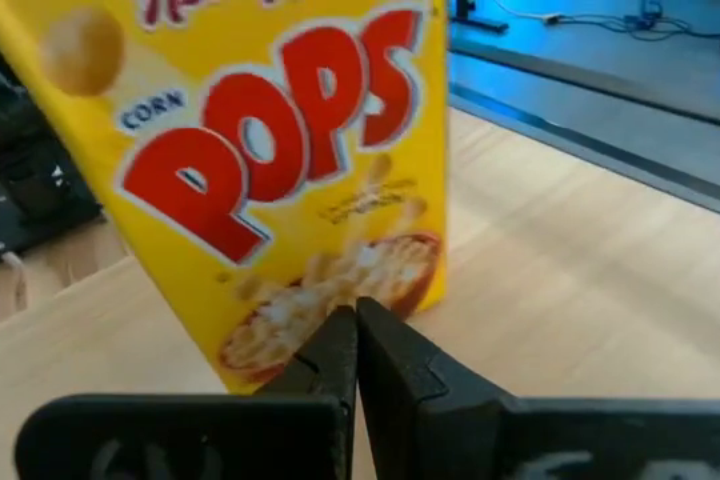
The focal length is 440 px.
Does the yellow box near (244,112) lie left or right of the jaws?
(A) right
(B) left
(B) left
